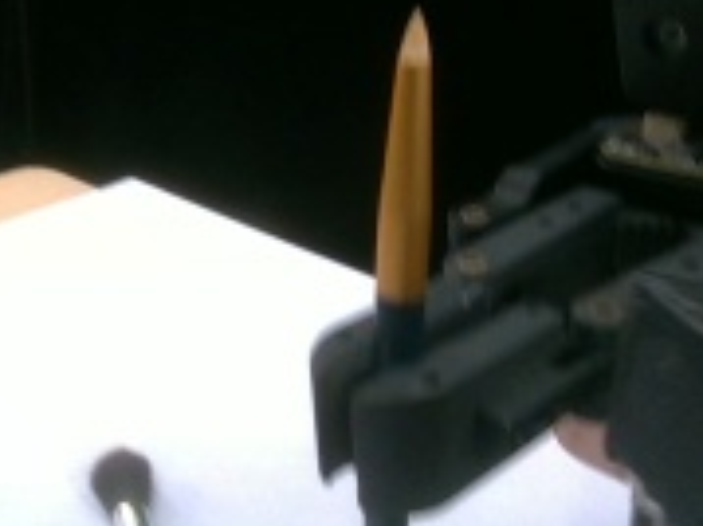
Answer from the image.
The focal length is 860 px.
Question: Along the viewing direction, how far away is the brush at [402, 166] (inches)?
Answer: About 5.1 in.

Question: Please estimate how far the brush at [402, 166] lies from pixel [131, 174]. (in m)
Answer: About 1.370 m.

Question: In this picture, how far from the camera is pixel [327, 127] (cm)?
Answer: About 122.4 cm.

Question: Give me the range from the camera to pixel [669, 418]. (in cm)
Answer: About 9.3 cm.

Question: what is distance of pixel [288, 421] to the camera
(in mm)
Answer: About 424 mm.

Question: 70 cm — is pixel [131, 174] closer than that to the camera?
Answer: No.

